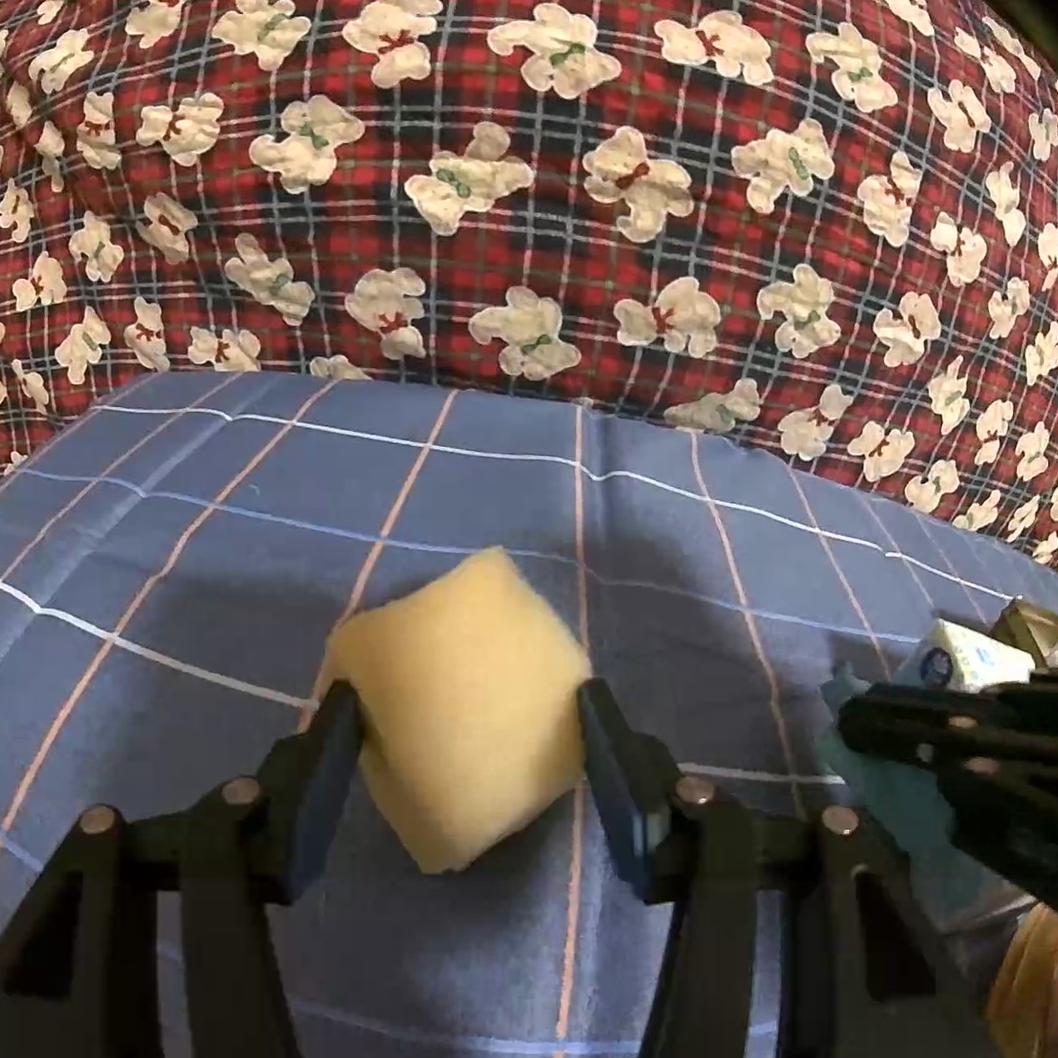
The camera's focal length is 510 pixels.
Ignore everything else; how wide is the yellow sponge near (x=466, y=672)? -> About 6.0 centimetres
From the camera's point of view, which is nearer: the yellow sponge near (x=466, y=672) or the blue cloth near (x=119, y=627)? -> The yellow sponge
